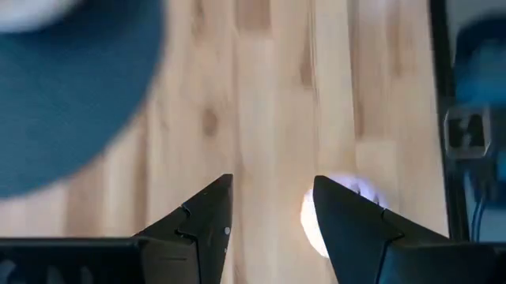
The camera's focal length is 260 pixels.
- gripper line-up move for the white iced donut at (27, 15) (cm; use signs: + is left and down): [24, -9]
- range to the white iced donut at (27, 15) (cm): 25
